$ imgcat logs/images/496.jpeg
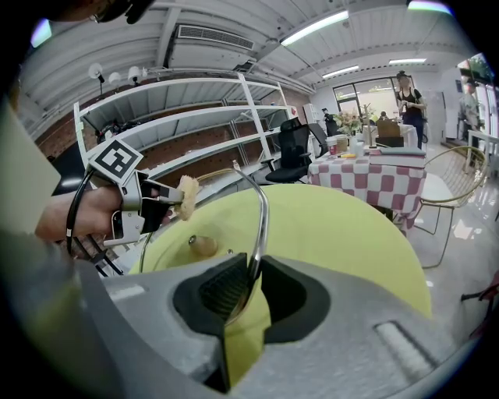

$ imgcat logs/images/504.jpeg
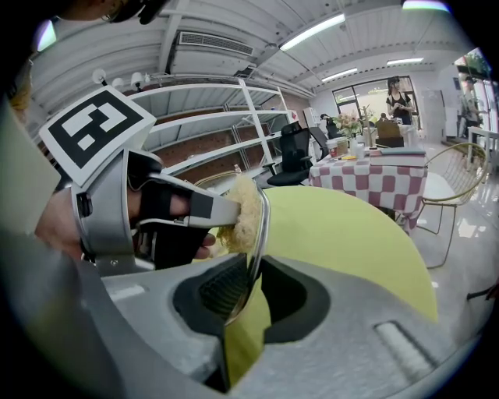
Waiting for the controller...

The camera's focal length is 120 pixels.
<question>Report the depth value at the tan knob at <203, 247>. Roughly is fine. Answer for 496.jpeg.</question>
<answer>About 0.20 metres from the camera.</answer>
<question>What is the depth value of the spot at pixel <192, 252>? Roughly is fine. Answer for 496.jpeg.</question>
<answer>0.22 metres, roughly.</answer>
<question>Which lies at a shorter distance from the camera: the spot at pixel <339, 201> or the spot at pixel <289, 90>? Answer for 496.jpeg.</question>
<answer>The spot at pixel <339, 201> is nearer.</answer>
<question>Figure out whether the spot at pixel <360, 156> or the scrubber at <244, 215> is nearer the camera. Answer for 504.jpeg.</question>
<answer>Going with the scrubber at <244, 215>.</answer>
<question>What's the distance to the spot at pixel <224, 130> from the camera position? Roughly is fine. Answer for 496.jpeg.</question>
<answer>Its depth is about 1.91 metres.</answer>
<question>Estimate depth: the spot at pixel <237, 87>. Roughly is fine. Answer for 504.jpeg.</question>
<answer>Approximately 1.33 metres.</answer>
